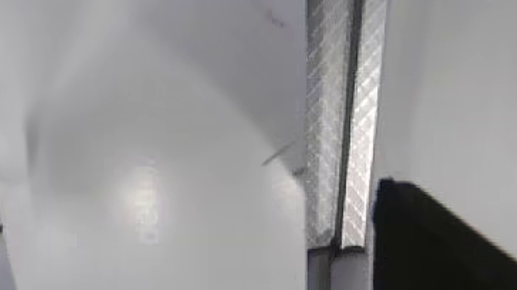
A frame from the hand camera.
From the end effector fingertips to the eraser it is 2 centimetres.
